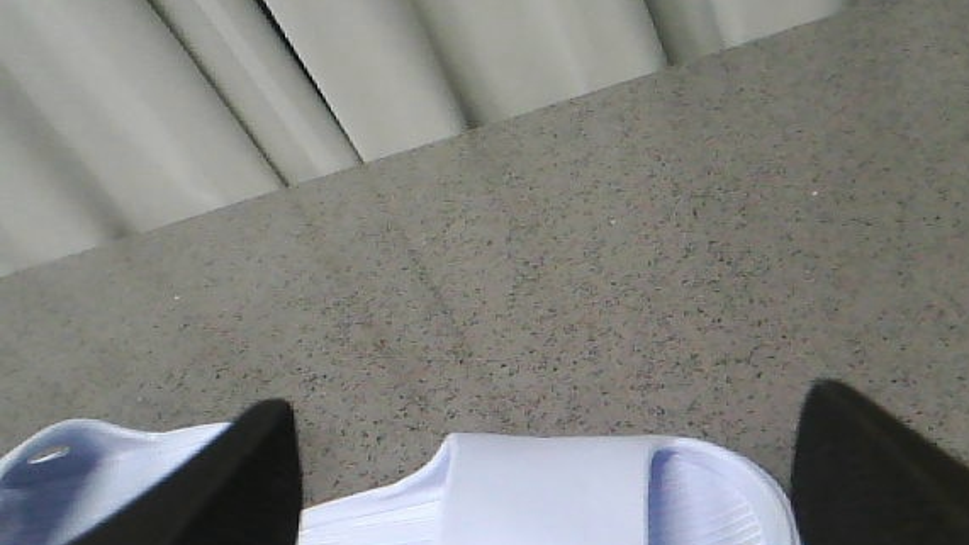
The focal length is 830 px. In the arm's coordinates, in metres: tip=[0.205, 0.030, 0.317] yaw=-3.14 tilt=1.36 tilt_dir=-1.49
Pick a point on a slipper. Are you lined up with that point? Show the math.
Slipper: pixel (526, 544)
Spot straight below the gripper: below the picture
Offset right in the picture: about -0.067 m
Offset up in the picture: about 0.100 m
Picture right, in the arm's axes = (cos(yaw), sin(yaw)) = (cos(-3.14), sin(-3.14)) = (-1.000, -0.002)
Picture up, in the arm's axes = (-sin(yaw), cos(yaw)) = (0.002, -1.000)
Move = offset right * picture right + offset up * picture up = -0.067 * (-1.000, -0.002) + 0.100 * (0.002, -1.000) = (0.067, -0.100) m
Target = tip + move = (0.205, 0.030) + (0.067, -0.100) = (0.272, -0.070) m
Length of the move = sqrt(0.067^2 + (-0.100)^2) = 0.120 m
Lined up (within 0.02 m)? 0.120 >= 0.02, so no
